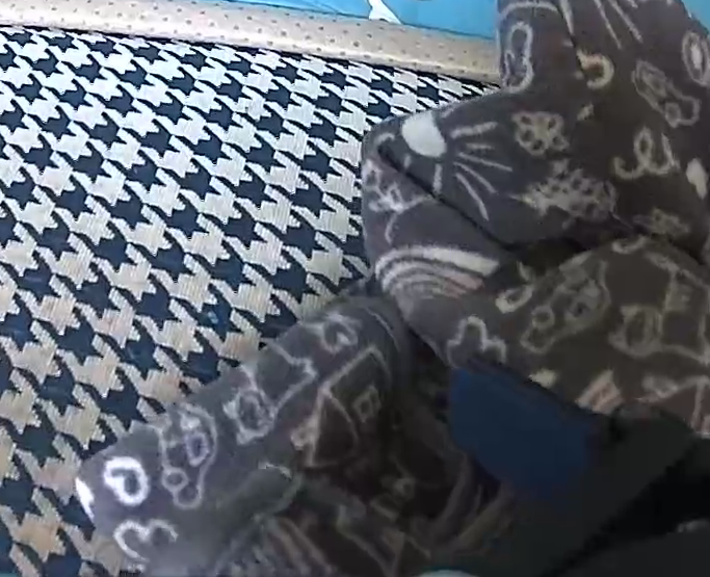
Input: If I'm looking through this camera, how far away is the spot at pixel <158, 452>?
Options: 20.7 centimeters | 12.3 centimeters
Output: 20.7 centimeters
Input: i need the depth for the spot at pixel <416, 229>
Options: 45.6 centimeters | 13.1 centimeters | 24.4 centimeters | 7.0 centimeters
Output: 24.4 centimeters
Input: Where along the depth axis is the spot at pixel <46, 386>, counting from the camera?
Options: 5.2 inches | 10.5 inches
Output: 10.5 inches
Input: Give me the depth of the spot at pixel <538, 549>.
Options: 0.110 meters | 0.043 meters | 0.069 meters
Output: 0.069 meters
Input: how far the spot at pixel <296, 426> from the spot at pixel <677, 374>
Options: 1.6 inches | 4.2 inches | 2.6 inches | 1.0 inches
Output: 4.2 inches
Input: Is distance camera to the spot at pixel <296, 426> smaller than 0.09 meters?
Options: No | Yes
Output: No
